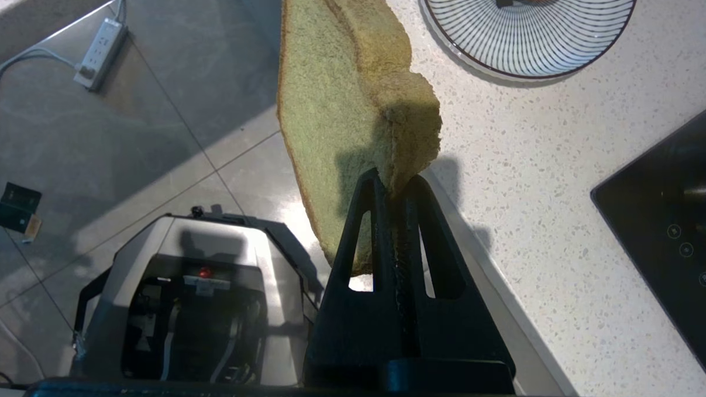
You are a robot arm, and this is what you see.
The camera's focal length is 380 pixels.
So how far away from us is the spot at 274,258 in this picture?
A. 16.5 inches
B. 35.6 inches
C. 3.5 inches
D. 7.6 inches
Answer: B. 35.6 inches
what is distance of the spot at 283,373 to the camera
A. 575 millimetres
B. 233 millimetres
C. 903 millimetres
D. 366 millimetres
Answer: C. 903 millimetres
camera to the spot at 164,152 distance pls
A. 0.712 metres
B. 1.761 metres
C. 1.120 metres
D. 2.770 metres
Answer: C. 1.120 metres
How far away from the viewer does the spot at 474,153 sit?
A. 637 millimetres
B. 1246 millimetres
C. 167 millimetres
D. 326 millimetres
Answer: D. 326 millimetres
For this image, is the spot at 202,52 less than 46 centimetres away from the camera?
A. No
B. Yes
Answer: A. No
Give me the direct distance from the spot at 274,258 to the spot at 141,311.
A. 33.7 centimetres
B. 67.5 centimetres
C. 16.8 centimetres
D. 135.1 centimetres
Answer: A. 33.7 centimetres
